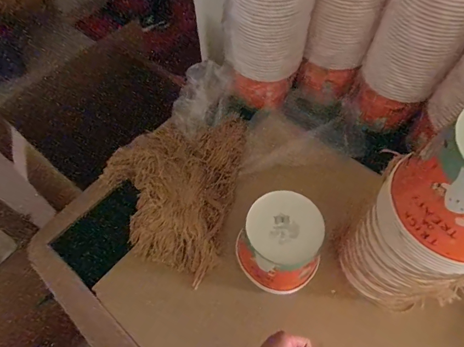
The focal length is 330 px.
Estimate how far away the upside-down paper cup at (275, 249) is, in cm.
59.3
